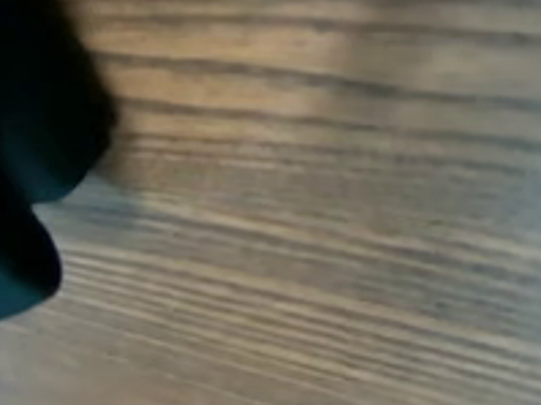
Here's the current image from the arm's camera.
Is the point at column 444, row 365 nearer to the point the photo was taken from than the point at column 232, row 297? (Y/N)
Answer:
Y
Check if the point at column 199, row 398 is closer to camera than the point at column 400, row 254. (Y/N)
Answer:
N
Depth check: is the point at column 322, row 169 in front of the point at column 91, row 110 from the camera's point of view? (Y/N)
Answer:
Y
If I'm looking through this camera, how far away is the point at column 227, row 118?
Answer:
The camera is 155mm from the point at column 227, row 118.
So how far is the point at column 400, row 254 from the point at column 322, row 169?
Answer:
I'd say 20mm.
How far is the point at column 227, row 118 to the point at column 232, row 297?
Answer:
52mm
